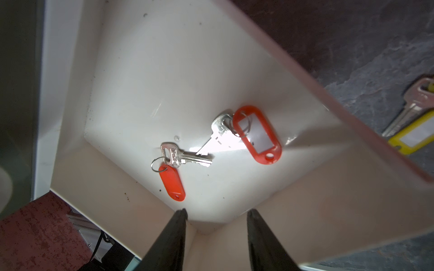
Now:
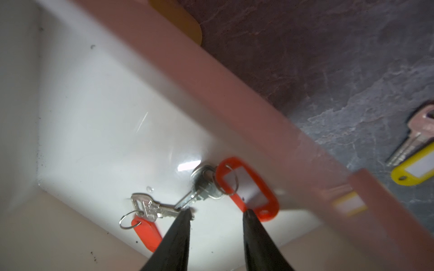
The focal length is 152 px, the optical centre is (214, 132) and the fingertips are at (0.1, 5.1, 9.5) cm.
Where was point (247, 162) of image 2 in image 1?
[259, 109]
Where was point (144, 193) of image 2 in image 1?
[171, 142]
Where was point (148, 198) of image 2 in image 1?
[175, 146]
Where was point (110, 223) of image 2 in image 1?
[139, 172]
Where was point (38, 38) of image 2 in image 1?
[104, 8]
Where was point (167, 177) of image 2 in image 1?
[193, 127]
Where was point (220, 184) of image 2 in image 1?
[235, 129]
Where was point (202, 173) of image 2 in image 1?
[222, 121]
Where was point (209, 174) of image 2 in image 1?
[227, 121]
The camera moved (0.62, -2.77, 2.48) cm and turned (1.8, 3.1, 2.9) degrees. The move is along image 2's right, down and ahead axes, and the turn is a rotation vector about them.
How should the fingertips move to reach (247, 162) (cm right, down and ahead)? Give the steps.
Match in image 1: (259, 109)
Lens distortion: small, but non-square pixels can throw off triangulation
Depth ~ 8.3 cm
Right of the camera = (x - centre x) * depth / focal length = (247 - 214) * 8.3 / 152 = 1.8 cm
Down from the camera = (y - centre y) * depth / focal length = (162 - 132) * 8.3 / 152 = 1.6 cm
Offset = (right, down, depth) - fingertips = (1.8, 1.6, 8.3) - (0.1, 5.1, 9.5) = (1.7, -3.5, -1.2) cm
Between the fingers? no
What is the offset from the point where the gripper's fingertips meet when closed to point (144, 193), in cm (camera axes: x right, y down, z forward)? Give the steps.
Match in image 1: (171, 142)
Lens distortion: small, but non-square pixels can throw off triangulation
Depth ~ 11.6 cm
Right of the camera ~ -5.4 cm
Down from the camera ~ 4.4 cm
Offset = (right, down, depth) - fingertips = (-5.4, 4.4, 11.6) - (0.1, 5.1, 9.5) = (-5.5, -0.7, 2.1) cm
Between the fingers? no
